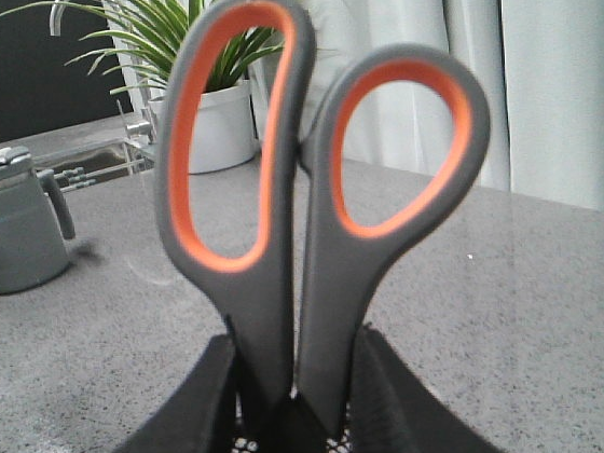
What's the camera depth reading for the spot at pixel x=403, y=148? Roughly is fine. Answer in a sentence.
=> Relative to the camera, the spot at pixel x=403, y=148 sits at a depth of 726 mm.
I'd like the distance from the camera to the spot at pixel x=568, y=319. Roughly is fine. Answer in a sentence.
=> Along the camera's viewing axis, the spot at pixel x=568, y=319 is 343 mm out.
How far is the spot at pixel x=110, y=292 to the spot at pixel x=477, y=450? Roughly is fine. Answer in a sentence.
=> The spot at pixel x=477, y=450 lies at a distance from the spot at pixel x=110, y=292 of about 483 mm.
